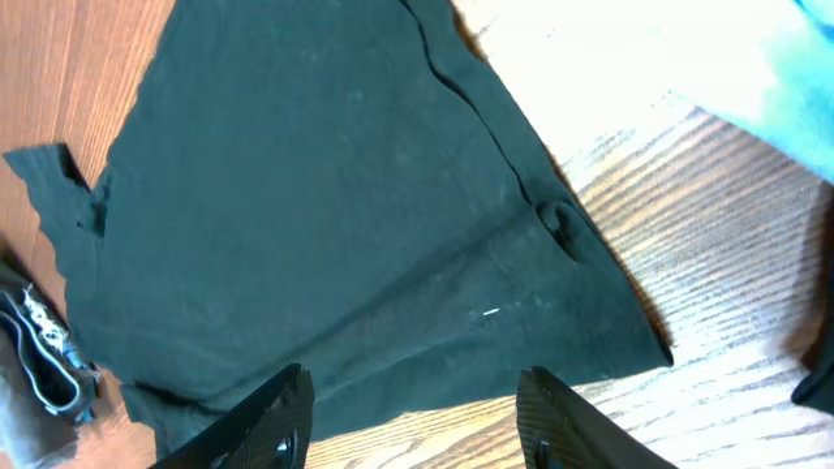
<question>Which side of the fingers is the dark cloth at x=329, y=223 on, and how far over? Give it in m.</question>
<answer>Something like 0.049 m left.</answer>
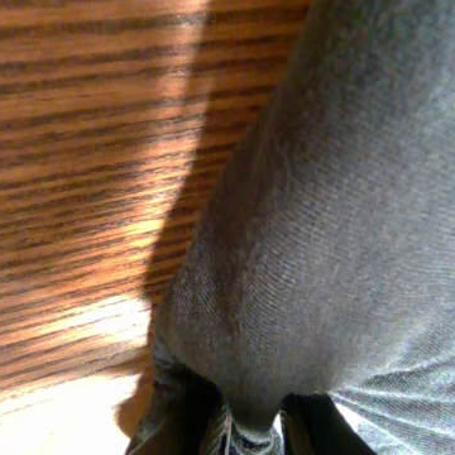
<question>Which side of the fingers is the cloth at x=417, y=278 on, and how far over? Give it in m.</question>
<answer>Something like 0.034 m right.</answer>
